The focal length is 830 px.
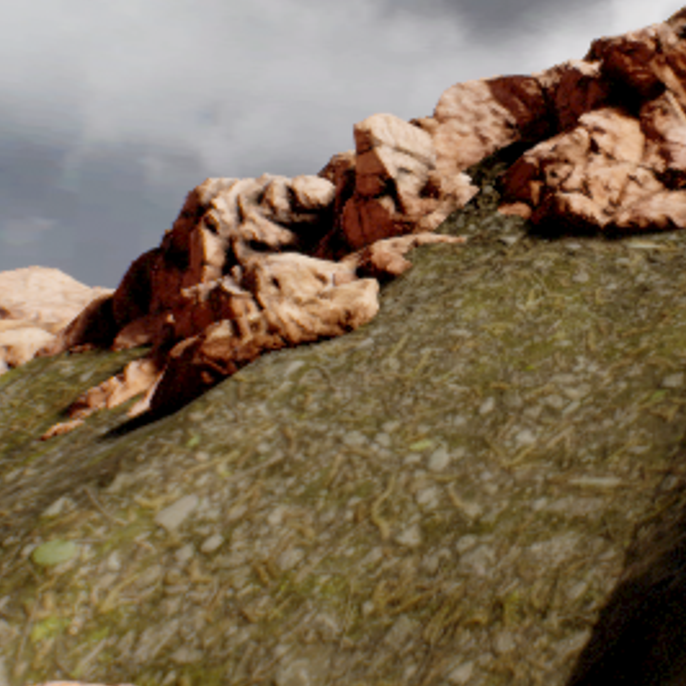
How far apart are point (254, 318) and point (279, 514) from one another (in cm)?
1320

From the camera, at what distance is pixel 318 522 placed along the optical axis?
95.4 feet

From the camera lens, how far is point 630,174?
44248 millimetres

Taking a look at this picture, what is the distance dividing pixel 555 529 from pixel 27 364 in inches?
2024

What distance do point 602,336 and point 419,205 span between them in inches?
889

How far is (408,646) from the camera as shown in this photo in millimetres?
22256

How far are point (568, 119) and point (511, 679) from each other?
40.4 m

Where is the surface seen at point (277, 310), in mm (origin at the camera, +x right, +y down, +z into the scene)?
(-2790, -1753, 40988)

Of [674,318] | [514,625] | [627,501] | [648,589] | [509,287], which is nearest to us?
[648,589]

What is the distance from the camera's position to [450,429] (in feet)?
102

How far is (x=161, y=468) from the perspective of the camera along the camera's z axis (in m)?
33.8

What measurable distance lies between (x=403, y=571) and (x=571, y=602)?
19.6 ft

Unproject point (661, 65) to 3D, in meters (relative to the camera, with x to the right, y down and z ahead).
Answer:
(19.93, -17.30, 47.42)

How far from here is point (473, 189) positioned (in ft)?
171

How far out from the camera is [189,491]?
32238 millimetres

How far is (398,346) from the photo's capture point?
37689mm

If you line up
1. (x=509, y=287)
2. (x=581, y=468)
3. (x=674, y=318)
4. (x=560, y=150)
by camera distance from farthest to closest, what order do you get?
(x=560, y=150) → (x=509, y=287) → (x=674, y=318) → (x=581, y=468)

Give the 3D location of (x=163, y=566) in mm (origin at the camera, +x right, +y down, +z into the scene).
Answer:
(-5067, 6501, 29223)

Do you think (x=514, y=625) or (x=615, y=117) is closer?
(x=514, y=625)

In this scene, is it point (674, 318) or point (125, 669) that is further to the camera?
point (674, 318)

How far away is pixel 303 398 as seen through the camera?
3591cm

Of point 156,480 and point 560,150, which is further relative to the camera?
point 560,150

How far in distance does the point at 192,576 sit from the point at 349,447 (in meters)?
6.66
